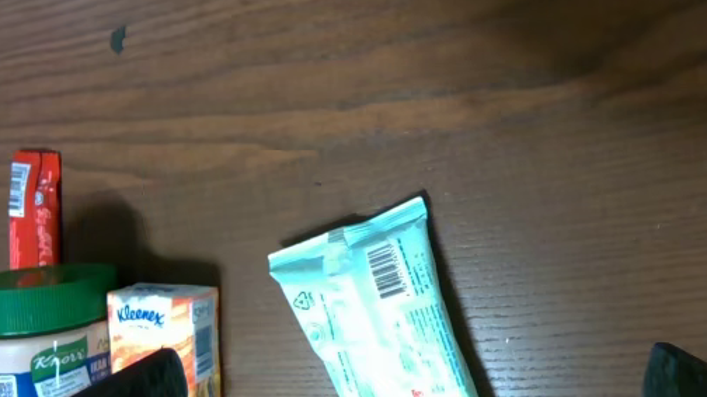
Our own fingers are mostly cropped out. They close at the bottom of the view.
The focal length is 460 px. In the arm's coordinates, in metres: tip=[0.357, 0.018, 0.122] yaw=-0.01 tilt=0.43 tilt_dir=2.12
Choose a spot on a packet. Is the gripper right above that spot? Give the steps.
Packet: pixel (357, 278)
Going straight down, the gripper lands at: (470, 275)
Gap right in the picture ~ -0.051 m
Gap up in the picture ~ -0.001 m
Picture right, in the arm's axes = (cos(yaw), sin(yaw)) = (cos(-0.01), sin(-0.01)) = (1.000, -0.010)
Picture up, in the arm's axes = (-sin(yaw), cos(yaw)) = (0.010, 1.000)
Move = gap right * picture right + gap up * picture up = -0.051 * (1.000, -0.010) + (-0.001) * (0.010, 1.000) = (-0.051, 0.000) m
Goal = tip + move = (0.357, 0.018) + (-0.051, 0.000) = (0.306, 0.018) m
Distance to move = sqrt((-0.051)**2 + 0.000**2) = 0.051 m
Lined up (within 0.02 m)? 0.051 >= 0.02, so no
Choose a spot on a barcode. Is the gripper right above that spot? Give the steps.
Barcode: pixel (380, 256)
Going straight down, the gripper lands at: (470, 275)
Gap right in the picture ~ -0.040 m
Gap up in the picture ~ 0.010 m
Picture right, in the arm's axes = (cos(yaw), sin(yaw)) = (cos(-0.01), sin(-0.01)) = (1.000, -0.010)
Picture up, in the arm's axes = (-sin(yaw), cos(yaw)) = (0.010, 1.000)
Move = gap right * picture right + gap up * picture up = -0.040 * (1.000, -0.010) + 0.010 * (0.010, 1.000) = (-0.040, 0.010) m
Goal = tip + move = (0.357, 0.018) + (-0.040, 0.010) = (0.317, 0.028) m
Distance to move = sqrt((-0.040)**2 + 0.010**2) = 0.041 m
Lined up (within 0.02 m)? 0.041 >= 0.02, so no
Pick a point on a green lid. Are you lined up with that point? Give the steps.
Green lid: pixel (44, 299)
Going straight down, the gripper lands at: (470, 275)
Gap right in the picture ~ -0.205 m
Gap up in the picture ~ -0.015 m
Picture right, in the arm's axes = (cos(yaw), sin(yaw)) = (cos(-0.01), sin(-0.01)) = (1.000, -0.010)
Picture up, in the arm's axes = (-sin(yaw), cos(yaw)) = (0.010, 1.000)
Move = gap right * picture right + gap up * picture up = -0.205 * (1.000, -0.010) + (-0.015) * (0.010, 1.000) = (-0.205, -0.013) m
Goal = tip + move = (0.357, 0.018) + (-0.205, -0.013) = (0.152, 0.005) m
Distance to move = sqrt((-0.205)**2 + (-0.013)**2) = 0.205 m
Lined up (within 0.02 m)? 0.205 >= 0.02, so no
